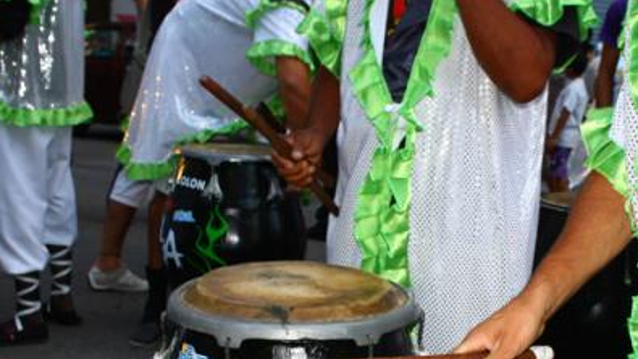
Operator: Quick one: depth of point (x=298, y=59) in m? Leave out the unit.
Robot: 3.48
Operator: Depth reading at point (x=13, y=91) in m? Leave out the unit.
Robot: 4.17
Operator: i need the depth for the white trousers at (x=26, y=191)
Give it in m. Leave out the unit.
Robot: 4.27
Operator: What is the depth value of point (x=624, y=151) in m? Leave out the unit.
Robot: 2.18
Operator: From the camera, how far is point (x=55, y=329) in m? Leave out the unit.
Robot: 4.63
Operator: Kindly provide the distance between the white trousers at (x=26, y=191) and point (x=13, y=91). Give it in m. Leave out the unit.
Robot: 0.25
